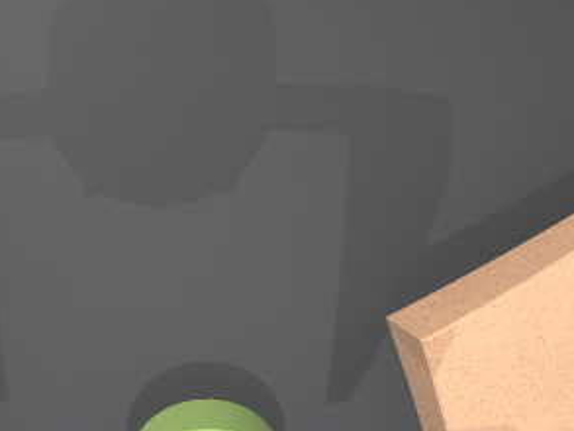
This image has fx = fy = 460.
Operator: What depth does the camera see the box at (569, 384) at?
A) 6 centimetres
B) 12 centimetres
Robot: B
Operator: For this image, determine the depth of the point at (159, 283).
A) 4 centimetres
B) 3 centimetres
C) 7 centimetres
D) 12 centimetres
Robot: D
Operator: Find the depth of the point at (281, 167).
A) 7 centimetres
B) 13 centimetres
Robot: B
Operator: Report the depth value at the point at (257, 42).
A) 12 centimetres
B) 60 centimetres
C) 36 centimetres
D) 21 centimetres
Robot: A
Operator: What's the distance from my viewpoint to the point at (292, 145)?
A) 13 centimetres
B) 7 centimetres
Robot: A
